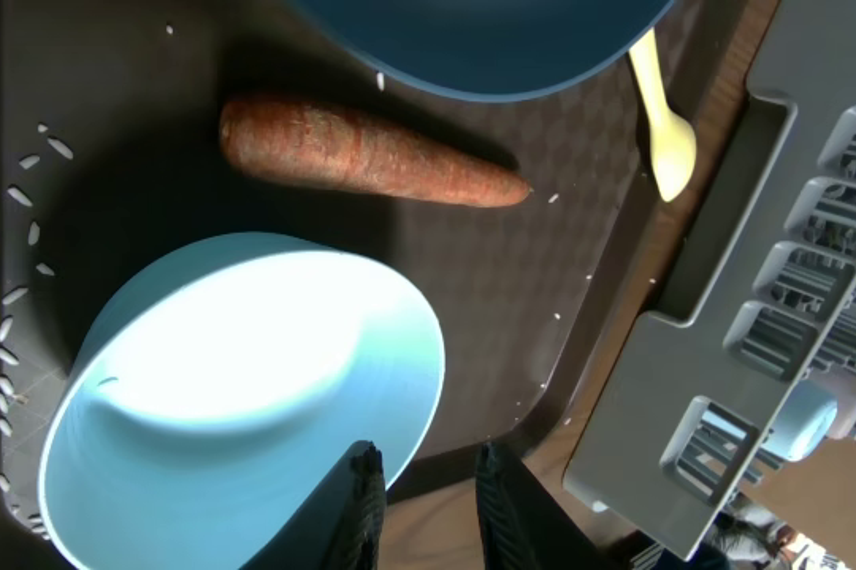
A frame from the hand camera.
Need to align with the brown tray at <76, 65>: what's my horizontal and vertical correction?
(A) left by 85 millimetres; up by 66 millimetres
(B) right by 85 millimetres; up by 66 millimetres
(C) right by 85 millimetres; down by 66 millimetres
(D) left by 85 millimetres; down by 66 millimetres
(A)
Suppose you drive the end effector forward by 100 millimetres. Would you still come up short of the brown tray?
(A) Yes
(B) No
(B)
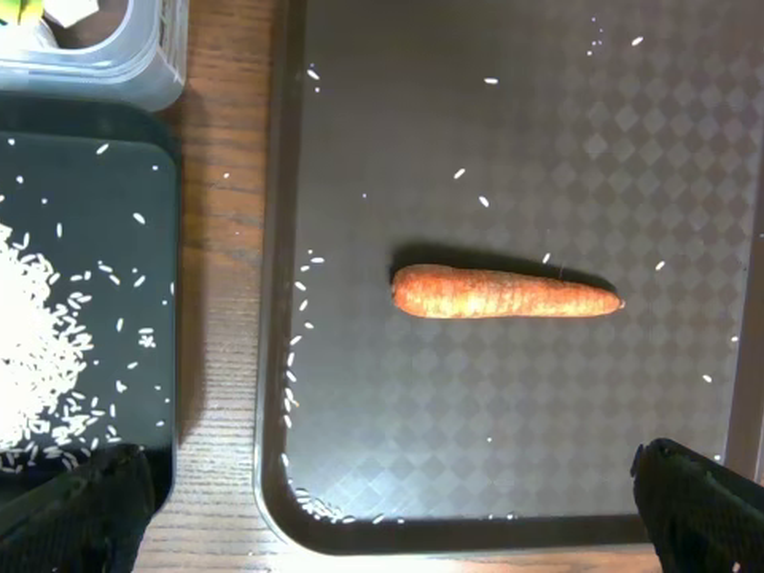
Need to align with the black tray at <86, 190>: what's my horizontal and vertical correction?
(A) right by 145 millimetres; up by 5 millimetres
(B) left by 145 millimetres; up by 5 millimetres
(B)
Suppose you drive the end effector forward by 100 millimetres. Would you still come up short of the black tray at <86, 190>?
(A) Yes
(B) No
(A)
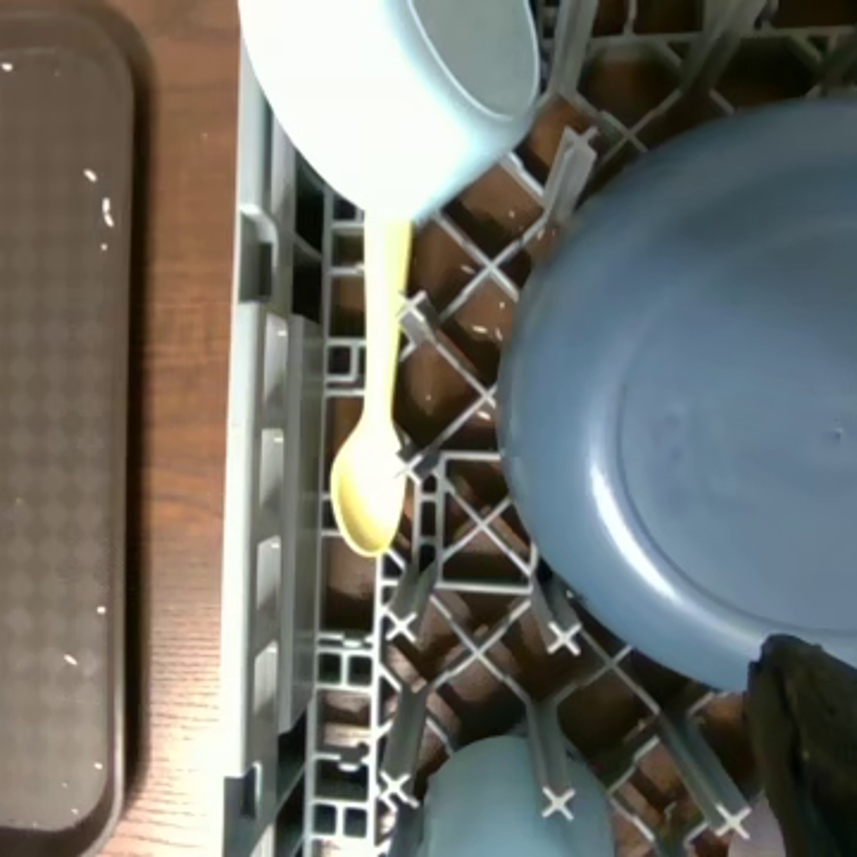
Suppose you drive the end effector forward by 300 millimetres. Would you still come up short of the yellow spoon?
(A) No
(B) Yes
(A)
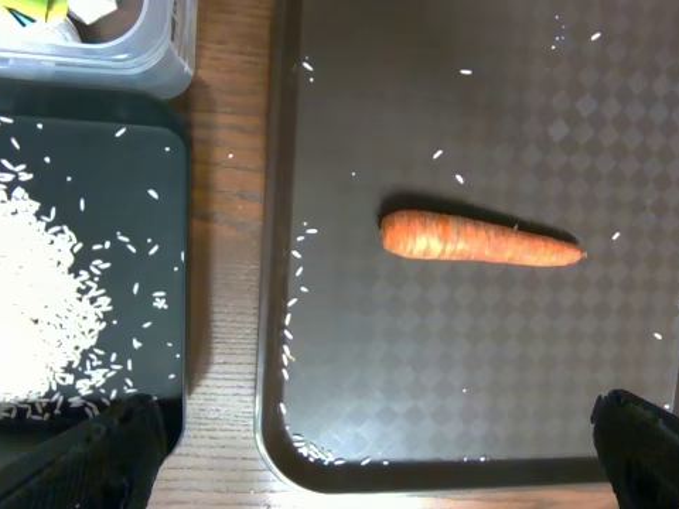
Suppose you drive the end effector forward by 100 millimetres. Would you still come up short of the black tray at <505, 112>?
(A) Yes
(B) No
(A)
